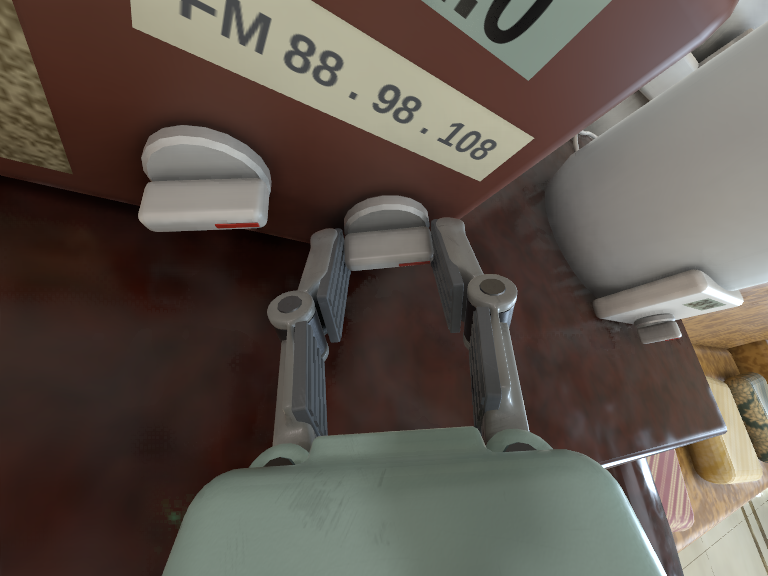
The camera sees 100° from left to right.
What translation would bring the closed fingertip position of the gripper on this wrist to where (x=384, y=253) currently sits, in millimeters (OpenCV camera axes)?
(-2, -5, 0)

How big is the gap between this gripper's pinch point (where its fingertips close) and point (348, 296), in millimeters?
47

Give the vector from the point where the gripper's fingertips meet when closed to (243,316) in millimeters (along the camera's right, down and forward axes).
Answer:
(-64, 22, 7)

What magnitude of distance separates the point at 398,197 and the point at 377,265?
0.029 m

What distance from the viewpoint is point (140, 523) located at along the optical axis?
0.341ft

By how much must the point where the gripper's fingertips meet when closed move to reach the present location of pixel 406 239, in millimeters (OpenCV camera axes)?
(7, -11, 1)

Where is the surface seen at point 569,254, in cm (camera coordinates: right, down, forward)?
(18.3, -3.3, 32.1)

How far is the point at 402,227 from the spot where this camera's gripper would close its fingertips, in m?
0.019

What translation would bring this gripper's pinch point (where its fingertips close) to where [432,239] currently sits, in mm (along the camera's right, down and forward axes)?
(19, -12, 4)

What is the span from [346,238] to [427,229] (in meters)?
0.035

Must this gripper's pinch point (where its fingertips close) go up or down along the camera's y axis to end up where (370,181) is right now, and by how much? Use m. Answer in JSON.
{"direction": "up", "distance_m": 0.031}

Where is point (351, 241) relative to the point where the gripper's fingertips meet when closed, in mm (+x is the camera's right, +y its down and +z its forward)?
(-16, -11, 3)

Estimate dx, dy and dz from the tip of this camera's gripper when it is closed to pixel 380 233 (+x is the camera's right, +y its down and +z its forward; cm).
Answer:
(-0.4, -1.4, 0.3)

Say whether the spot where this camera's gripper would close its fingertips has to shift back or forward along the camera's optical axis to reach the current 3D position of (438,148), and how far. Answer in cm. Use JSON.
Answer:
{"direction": "back", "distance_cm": 2.6}

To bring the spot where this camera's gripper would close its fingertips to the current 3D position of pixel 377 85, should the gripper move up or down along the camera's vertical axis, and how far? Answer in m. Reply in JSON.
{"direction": "up", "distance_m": 0.046}

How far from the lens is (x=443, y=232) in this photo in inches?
5.04

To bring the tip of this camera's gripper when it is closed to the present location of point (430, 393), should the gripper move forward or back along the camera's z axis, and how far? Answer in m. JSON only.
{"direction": "forward", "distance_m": 0.046}

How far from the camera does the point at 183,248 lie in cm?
14.0

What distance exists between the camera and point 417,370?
18.2 centimetres

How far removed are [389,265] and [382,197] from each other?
2.8 cm
